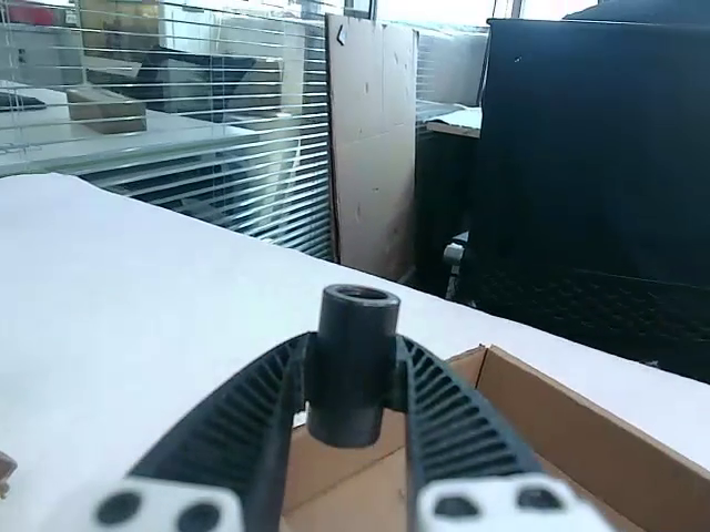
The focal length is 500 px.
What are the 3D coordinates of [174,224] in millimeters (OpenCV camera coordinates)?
(-206, -45, 538)

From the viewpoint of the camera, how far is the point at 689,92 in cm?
49.7

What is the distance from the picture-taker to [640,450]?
0.199 m

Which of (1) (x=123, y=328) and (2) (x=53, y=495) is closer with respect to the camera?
(2) (x=53, y=495)

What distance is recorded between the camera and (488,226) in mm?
638

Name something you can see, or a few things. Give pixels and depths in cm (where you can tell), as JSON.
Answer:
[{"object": "box wall", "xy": [555, 426], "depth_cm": 22.7}, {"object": "black sleeve", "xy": [355, 333]}]

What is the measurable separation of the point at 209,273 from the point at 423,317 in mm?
189

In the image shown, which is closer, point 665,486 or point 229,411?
point 229,411

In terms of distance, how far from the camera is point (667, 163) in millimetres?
520

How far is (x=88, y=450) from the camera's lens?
0.805 feet

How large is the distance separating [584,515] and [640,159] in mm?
546

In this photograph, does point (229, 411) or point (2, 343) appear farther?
point (2, 343)

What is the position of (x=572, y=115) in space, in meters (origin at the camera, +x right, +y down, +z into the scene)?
(0.226, -0.166, 0.552)

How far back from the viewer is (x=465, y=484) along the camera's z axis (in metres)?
0.078

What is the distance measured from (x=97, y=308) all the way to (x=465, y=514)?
0.363 meters

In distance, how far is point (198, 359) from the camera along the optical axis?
31.8 cm

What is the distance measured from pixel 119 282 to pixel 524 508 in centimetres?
40.6

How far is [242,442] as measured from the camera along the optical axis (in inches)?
3.54
